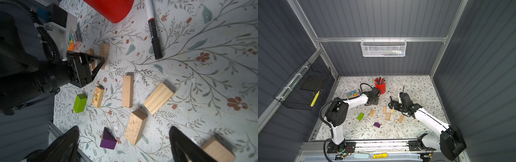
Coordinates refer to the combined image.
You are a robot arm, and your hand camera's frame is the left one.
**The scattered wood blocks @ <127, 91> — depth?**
22.4 cm

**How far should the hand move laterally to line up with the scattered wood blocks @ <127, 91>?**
0.9 cm to the right

